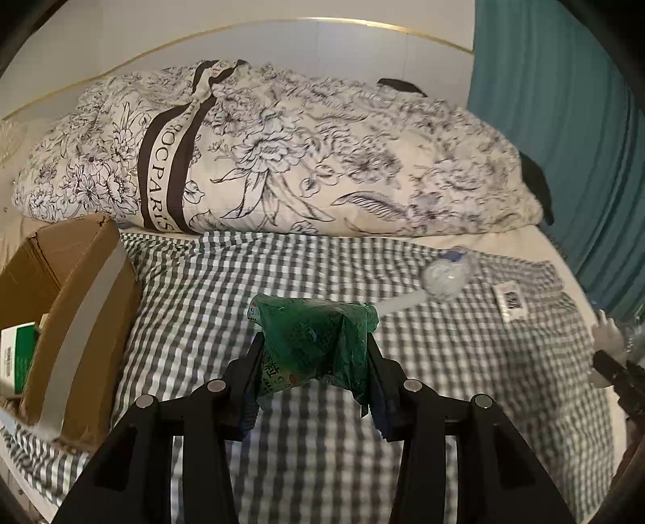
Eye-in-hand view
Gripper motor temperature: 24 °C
<question>Between the spot at pixel (356, 477) and the white stick at (400, 303), what's the distance?</question>
<answer>22.9 cm</answer>
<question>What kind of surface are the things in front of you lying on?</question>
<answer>They are lying on a bed or similar soft surface covered with a cloth.</answer>
<question>Tell me the distance from the camera to the large floral duvet at (281, 161).</question>
<answer>The large floral duvet at (281, 161) sits about 38.2 cm away.</answer>
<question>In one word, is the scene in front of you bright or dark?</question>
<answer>Bright</answer>
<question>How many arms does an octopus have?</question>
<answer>An octopus has eight arms.</answer>
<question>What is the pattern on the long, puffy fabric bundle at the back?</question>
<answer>Dark line-drawn flowers and leaves</answer>
<question>Is the white stick at (400, 303) more in the foreground than the spot at pixel (435, 361)?</question>
<answer>No.</answer>
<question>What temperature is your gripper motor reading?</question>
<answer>My gripper motor is reading 24 °C.</answer>
